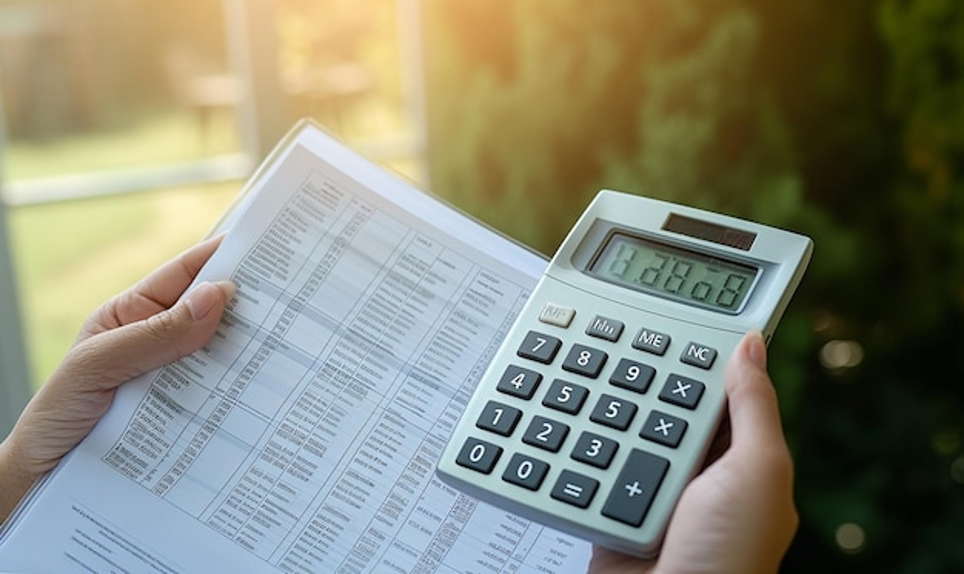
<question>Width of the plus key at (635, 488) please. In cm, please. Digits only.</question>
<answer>1.6</answer>
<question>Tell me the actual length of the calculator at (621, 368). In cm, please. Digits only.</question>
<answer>15.0</answer>
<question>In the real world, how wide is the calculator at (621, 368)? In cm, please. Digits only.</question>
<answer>9.4</answer>
